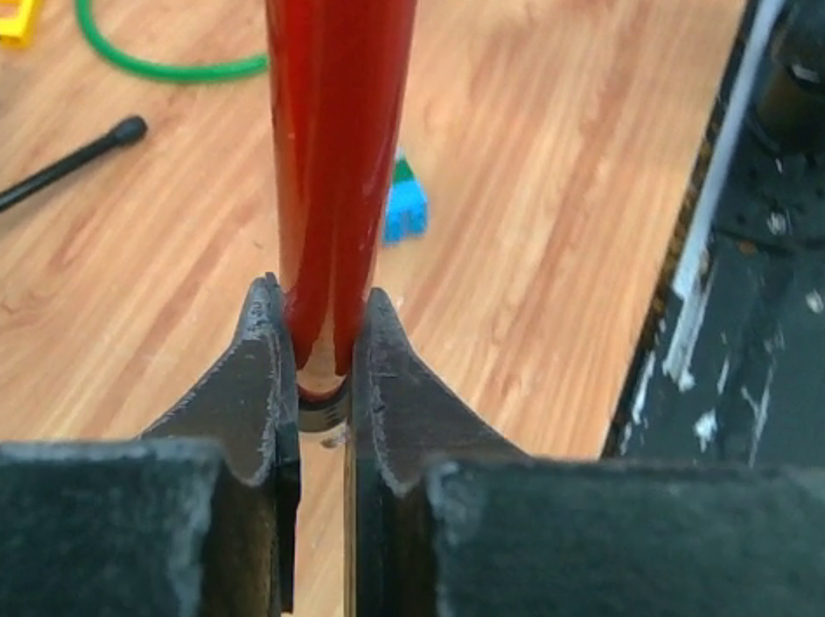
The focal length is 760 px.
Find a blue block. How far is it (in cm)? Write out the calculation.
Pixel: (407, 211)
Endpoints: (403, 239), (410, 181)
Apparent span = √((410 − 403)² + (239 − 181)²) = 58 px
True span ≈ 3.9 cm
Distance from the camera = focal length × true span / apparent span = 760 × 3.9 / 58 = 51.1 cm
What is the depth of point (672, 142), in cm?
52.2
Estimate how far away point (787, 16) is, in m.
0.421
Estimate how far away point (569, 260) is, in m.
0.477
